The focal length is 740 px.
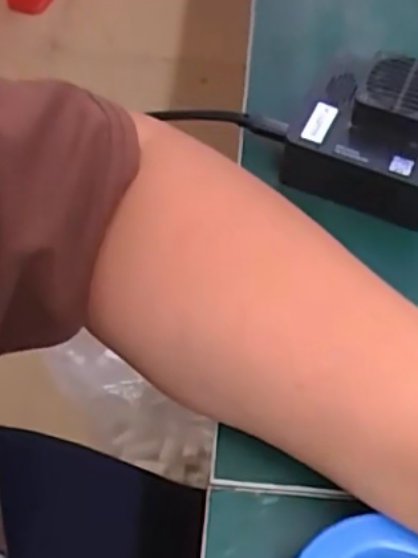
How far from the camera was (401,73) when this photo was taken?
35.3cm

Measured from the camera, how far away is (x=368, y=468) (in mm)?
251

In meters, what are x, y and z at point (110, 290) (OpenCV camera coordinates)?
(-0.037, 0.004, 0.280)

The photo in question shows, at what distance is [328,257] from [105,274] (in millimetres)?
86

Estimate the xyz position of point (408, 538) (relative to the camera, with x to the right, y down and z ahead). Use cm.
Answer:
(6.9, 9.0, 25.9)

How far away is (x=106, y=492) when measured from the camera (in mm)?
562

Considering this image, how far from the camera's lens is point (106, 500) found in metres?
0.562

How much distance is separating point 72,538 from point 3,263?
0.352 meters

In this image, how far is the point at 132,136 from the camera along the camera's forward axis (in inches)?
11.95

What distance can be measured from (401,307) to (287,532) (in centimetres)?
9.9

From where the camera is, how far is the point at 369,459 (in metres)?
0.248

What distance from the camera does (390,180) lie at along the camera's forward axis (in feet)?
1.138

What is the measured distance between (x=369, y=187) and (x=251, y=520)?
166mm

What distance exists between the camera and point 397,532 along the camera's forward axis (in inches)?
10.27

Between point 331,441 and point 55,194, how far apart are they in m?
0.131

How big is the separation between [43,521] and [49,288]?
33.0 centimetres

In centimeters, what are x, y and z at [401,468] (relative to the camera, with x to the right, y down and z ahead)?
(6.2, 6.1, 24.0)

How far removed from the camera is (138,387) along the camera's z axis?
68.0 cm

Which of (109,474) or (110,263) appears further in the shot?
(109,474)
